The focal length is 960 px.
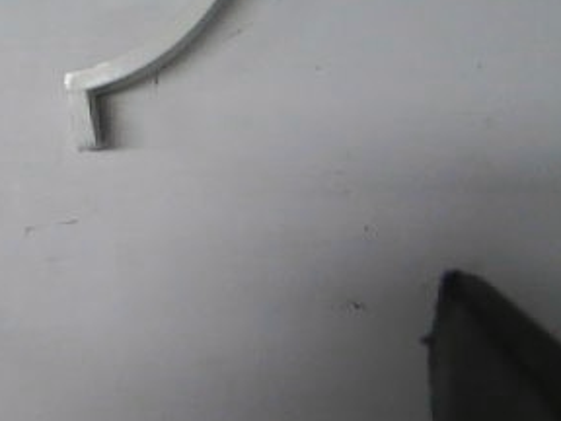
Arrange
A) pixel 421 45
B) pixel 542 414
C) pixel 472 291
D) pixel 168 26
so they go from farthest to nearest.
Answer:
pixel 421 45
pixel 168 26
pixel 472 291
pixel 542 414

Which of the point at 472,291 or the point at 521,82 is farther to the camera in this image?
the point at 521,82

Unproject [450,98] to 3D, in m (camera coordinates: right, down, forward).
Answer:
(0.050, -0.033, 0.285)

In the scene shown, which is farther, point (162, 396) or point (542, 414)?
point (162, 396)

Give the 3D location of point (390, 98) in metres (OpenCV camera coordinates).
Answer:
(0.032, -0.033, 0.284)

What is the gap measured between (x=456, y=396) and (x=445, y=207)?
6.98 inches

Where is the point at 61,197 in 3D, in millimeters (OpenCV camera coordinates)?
(-64, -3, 278)

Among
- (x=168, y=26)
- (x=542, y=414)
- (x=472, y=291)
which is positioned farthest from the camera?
(x=168, y=26)

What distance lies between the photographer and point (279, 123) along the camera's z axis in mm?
282

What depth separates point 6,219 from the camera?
27.7 cm

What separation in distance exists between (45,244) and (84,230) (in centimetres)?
1.2

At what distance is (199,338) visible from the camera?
11.08 inches

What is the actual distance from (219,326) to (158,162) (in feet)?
0.165

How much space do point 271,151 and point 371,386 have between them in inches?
2.85

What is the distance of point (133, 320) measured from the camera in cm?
28.0

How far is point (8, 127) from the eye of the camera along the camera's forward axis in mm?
277

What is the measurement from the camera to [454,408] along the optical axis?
0.113m

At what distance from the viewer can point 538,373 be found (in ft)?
0.307

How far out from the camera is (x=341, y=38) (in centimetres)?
28.3

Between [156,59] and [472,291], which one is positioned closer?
[472,291]

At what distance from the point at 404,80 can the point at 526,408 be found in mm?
200

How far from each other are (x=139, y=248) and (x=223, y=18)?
7.2 cm

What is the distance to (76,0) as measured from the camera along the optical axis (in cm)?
27.8
